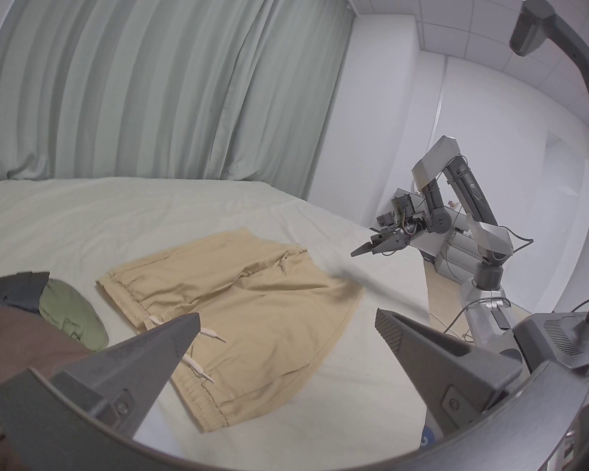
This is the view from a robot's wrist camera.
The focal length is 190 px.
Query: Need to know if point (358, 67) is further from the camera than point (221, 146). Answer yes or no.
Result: Yes.
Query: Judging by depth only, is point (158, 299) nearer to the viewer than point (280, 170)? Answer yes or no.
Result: Yes.
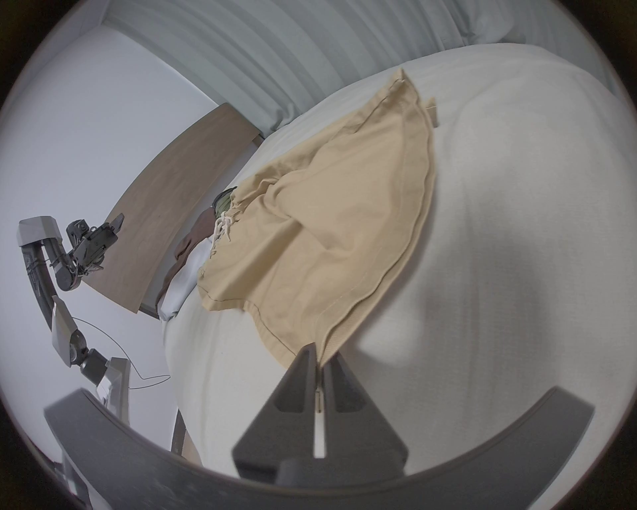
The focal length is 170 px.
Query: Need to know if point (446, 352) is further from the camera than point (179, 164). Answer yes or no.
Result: No.
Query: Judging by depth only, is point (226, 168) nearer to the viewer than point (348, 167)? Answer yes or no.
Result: No.
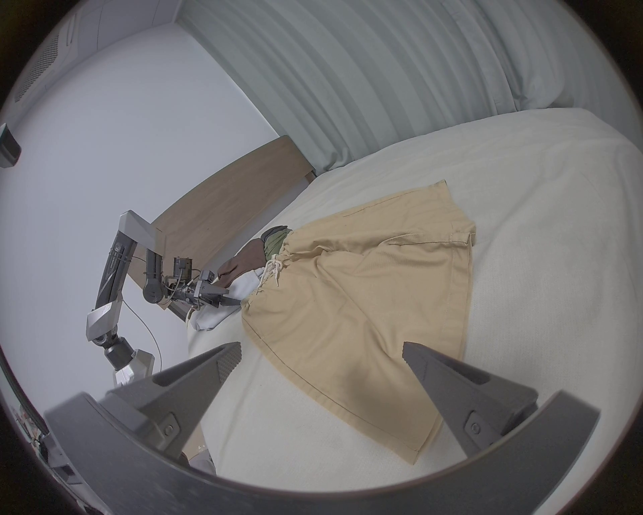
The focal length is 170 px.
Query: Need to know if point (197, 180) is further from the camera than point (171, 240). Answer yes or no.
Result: Yes.
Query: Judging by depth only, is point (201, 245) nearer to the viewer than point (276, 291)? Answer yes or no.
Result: No.
